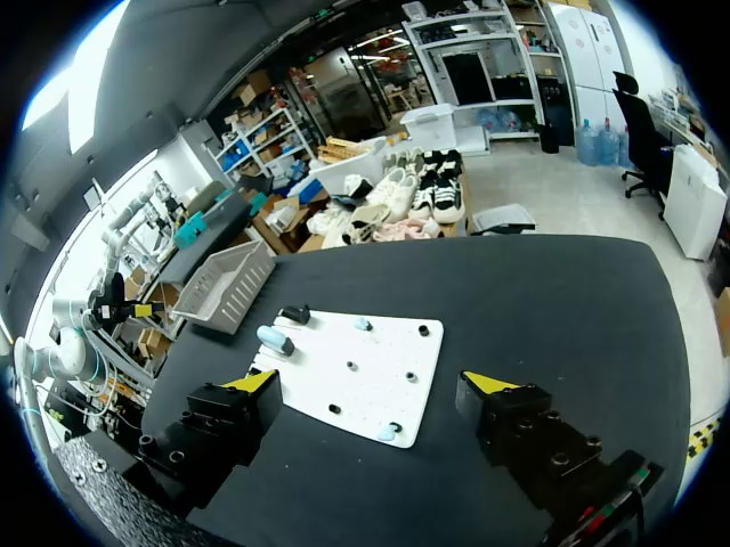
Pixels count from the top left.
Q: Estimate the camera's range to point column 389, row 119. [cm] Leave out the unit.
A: 393.0
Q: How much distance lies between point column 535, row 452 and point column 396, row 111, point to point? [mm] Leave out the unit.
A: 5948
